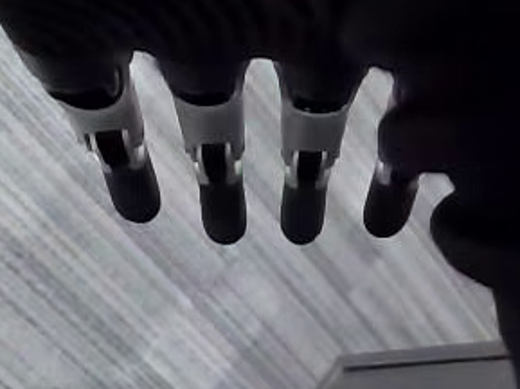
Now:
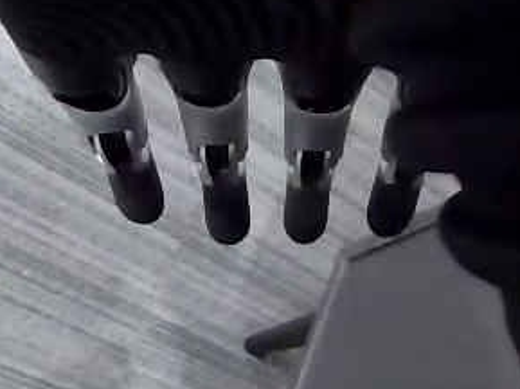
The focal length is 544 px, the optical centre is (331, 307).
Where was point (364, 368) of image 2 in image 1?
out of view
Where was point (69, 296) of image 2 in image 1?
[70, 318]
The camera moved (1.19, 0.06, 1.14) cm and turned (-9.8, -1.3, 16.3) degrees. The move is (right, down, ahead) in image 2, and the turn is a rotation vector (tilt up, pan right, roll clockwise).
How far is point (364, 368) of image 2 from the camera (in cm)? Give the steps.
Match in image 1: out of view, so can't triangulate
Depth by eye ≈ 35.1 cm
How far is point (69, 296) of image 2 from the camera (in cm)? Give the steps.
Match in image 1: (70, 318)
Lens distortion: small
Without the rotation = (70, 318) rotated by (9.8, 1.3, -16.3) degrees = (85, 297)
Parallax in x = 85 − 69 = 16 px
Pixels from centre = 85 − 331 = -246 px
Depth = (focal length × move right − pixels from centre × move ahead) / parallax = (544 × 1.19 − (-246) × 1.14) / 16 = (647.36 − (-280.44)) / 16 = 927.8 / 16 = 58.0 cm
